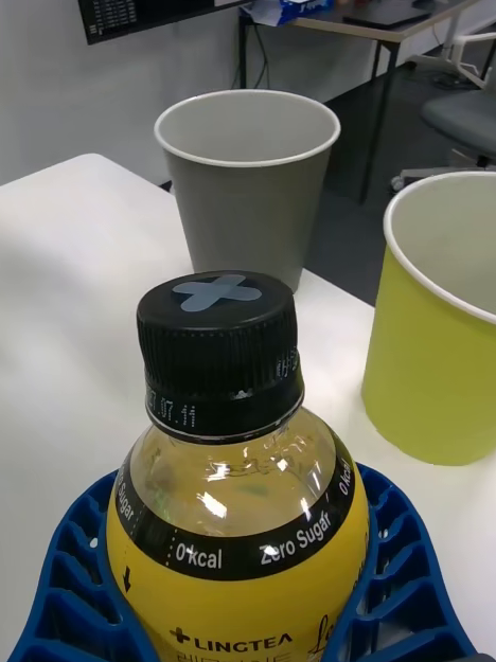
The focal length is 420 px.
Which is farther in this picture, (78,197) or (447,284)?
(78,197)

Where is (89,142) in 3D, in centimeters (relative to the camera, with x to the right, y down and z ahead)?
(-69.0, -82.2, 179.5)

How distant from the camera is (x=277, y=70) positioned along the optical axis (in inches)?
95.21

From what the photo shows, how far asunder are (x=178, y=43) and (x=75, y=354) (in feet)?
6.185

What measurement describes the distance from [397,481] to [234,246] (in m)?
0.309

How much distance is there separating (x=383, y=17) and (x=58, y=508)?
209.0 centimetres

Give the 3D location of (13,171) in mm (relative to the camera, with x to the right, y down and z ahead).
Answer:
(-926, -632, 1619)

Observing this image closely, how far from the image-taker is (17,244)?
69.6 cm

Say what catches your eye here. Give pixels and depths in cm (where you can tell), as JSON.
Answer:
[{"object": "green bin", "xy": [431, 350], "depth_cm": 31.5}, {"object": "office chair", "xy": [463, 118], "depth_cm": 173.9}, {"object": "plastic bottle", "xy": [231, 508]}, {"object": "gray bin", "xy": [248, 192], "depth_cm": 42.6}]

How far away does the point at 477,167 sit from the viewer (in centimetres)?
208.5

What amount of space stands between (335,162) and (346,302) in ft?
6.775

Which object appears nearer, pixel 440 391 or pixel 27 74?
pixel 440 391

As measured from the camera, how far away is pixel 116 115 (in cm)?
181.9

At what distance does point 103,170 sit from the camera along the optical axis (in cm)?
86.6

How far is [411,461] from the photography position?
434mm

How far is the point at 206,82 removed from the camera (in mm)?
2076

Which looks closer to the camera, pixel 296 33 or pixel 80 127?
pixel 80 127

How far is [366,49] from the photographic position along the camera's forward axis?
3001 mm
